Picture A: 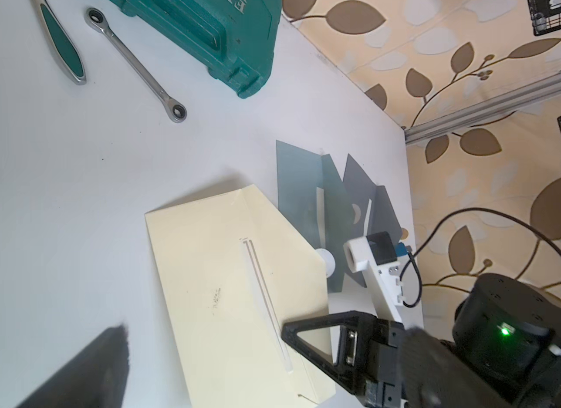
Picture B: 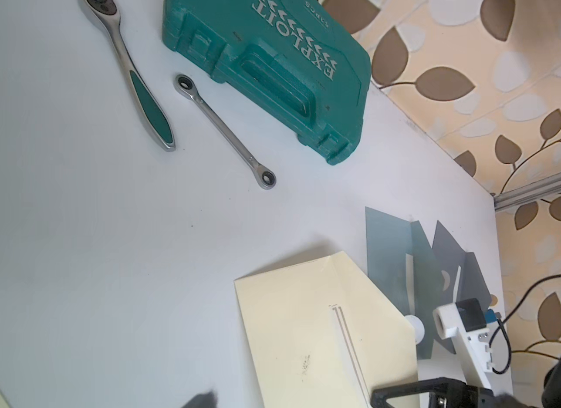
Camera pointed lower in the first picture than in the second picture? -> yes
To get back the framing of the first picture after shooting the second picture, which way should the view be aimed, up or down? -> down
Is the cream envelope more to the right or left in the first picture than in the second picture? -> left
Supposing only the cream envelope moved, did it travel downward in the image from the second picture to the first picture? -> no
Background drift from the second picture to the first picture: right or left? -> left
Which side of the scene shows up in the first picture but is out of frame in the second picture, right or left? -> right
